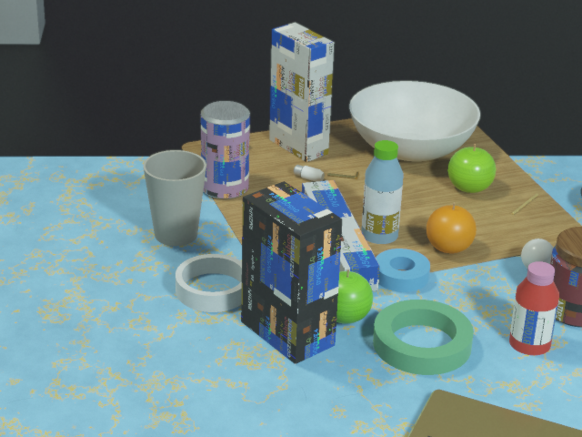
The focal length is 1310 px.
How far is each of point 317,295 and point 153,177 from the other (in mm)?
302

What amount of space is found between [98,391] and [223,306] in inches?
8.05

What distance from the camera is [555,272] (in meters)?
1.555

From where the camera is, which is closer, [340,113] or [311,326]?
[311,326]

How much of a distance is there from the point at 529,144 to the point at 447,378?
6.879 ft

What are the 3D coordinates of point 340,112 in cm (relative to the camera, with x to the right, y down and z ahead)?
(13.7, -29.3, 361.8)

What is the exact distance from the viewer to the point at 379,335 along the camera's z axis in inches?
59.27

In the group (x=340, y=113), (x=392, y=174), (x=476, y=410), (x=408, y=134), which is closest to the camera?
(x=476, y=410)

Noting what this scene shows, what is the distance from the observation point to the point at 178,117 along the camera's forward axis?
356.1 cm

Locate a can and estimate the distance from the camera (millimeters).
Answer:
[225, 149], 1755 millimeters

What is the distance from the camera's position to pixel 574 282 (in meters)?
1.536

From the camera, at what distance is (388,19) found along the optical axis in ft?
13.744

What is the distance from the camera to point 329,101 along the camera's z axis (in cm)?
187.2

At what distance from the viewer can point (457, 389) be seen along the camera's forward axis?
146.4 centimetres

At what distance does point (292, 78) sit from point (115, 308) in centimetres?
46.7

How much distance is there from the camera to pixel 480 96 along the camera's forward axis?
146.76 inches

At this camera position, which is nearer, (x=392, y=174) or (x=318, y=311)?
(x=318, y=311)

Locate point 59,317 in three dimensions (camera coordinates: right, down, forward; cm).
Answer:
(-27.5, 11.7, 155.8)
